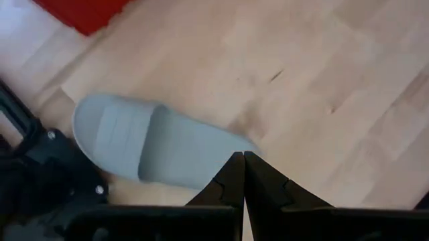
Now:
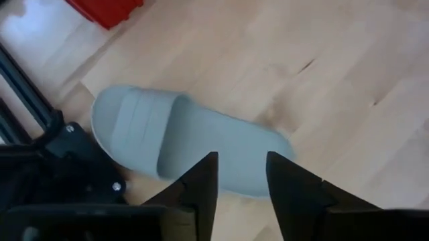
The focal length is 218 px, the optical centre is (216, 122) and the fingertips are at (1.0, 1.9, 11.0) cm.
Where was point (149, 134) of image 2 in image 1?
[129, 142]
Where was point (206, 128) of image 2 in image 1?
[184, 135]
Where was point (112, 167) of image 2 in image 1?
[93, 171]
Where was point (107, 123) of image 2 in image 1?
[89, 130]
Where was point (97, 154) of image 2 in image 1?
[78, 158]
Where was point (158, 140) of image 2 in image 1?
[138, 148]
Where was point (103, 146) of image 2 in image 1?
[85, 151]
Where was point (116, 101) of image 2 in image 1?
[97, 109]
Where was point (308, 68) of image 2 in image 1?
[276, 78]
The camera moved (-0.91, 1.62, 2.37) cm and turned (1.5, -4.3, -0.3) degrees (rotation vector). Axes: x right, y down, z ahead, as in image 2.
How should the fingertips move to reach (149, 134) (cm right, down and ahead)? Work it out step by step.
Same point in image 1: (129, 142)
Lens distortion: small
Corrected for the turn = (129, 142) rotated by (-1.5, 4.3, 0.3) degrees = (147, 147)
Disparity in y = 147 - 134 = 13 px
Pixels from centre = 147 - 122 = 25 px
Depth = (focal length * move down - pixels from centre * move ahead) / disparity = (218 * 1.62 - 25 * 2.37) / 13 = (353.16 - 59.25) / 13 = 293.91 / 13 = 22.6 cm
Right of the camera = (x - centre x) * depth / focal length = (149 - 216) * 22.6 / 218 = -6.9 cm
Down from the camera = (y - centre y) * depth / focal length = (134 - 122) * 22.6 / 218 = 1.2 cm
Offset = (right, down, depth) - fingertips = (-6.9, 1.2, 22.6) - (1.0, 1.9, 11.0) = (-7.9, -0.7, 11.6) cm
Between the fingers? no
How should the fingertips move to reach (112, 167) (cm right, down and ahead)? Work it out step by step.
Same point in image 1: (93, 171)
Lens distortion: small
Corrected for the turn = (93, 171) rotated by (-1.5, 4.3, 0.3) degrees = (113, 174)
Disparity in y = 174 - 167 = 7 px, too small to triangulate
Estimated depth ~ 27.4 cm
Right of the camera ~ -13.2 cm
Down from the camera ~ 5.8 cm
Offset = (right, down, depth) - fingertips = (-13.2, 5.8, 27.4) - (1.0, 1.9, 11.0) = (-14.2, 3.9, 16.4) cm
Between the fingers? no
